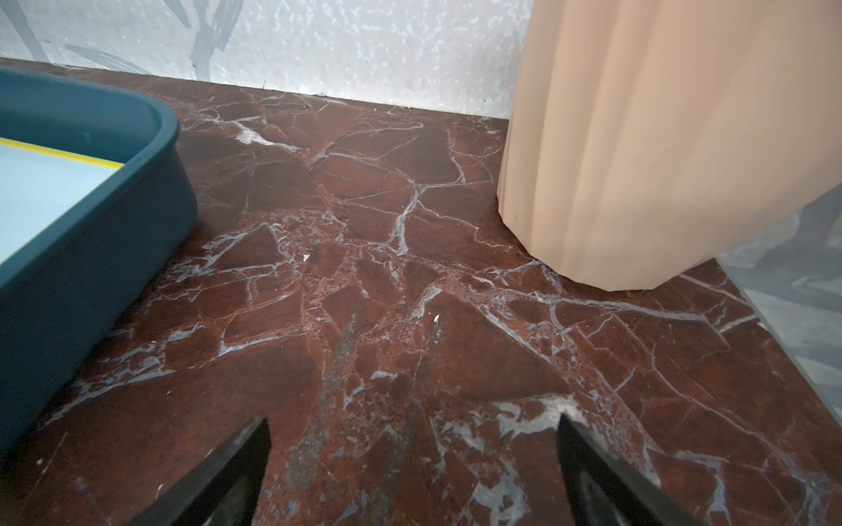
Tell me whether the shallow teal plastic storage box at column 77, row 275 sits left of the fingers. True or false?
true

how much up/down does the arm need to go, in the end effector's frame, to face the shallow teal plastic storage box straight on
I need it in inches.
1.0 inches up

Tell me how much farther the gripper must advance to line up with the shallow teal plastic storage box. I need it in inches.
2.1 inches

